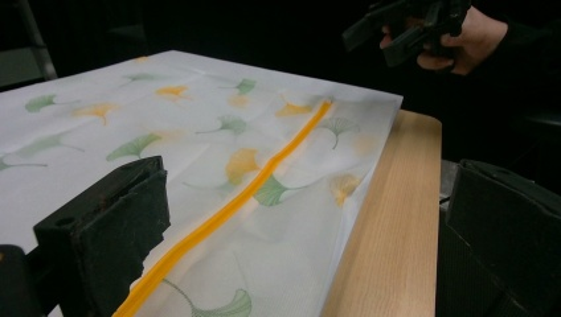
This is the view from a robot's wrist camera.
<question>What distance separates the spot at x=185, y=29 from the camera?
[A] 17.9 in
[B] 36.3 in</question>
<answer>B</answer>
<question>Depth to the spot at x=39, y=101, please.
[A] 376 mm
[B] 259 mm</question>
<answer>A</answer>
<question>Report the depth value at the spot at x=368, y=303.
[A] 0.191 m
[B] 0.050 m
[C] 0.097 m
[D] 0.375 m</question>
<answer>A</answer>
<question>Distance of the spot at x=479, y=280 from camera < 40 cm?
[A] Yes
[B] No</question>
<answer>A</answer>
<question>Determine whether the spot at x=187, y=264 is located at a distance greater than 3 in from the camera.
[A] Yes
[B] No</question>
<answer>A</answer>
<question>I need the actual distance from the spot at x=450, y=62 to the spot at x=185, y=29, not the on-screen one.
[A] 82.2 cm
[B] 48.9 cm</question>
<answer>A</answer>
